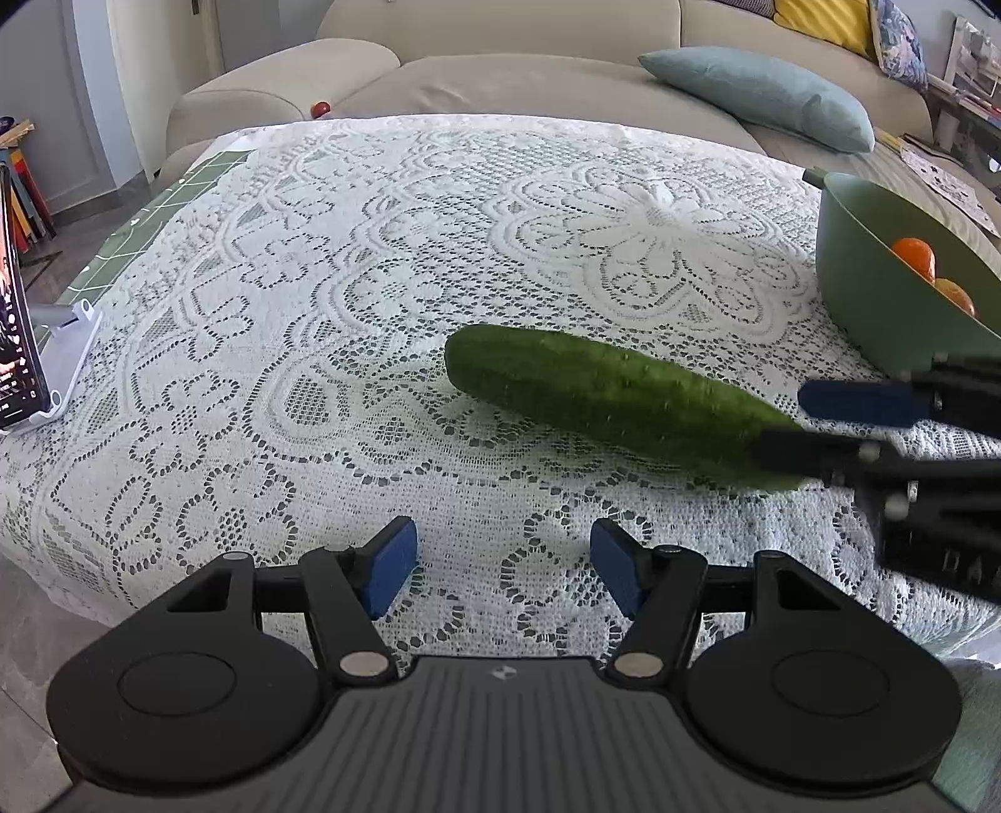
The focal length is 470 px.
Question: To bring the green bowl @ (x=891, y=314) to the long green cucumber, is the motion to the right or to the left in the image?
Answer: left

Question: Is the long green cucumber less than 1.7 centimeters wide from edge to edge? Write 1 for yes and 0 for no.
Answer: 0

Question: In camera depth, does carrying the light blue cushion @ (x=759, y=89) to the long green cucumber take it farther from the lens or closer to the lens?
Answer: closer

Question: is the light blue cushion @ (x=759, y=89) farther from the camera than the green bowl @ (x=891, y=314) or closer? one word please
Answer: farther

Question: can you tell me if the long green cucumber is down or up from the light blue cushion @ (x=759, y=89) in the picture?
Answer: down

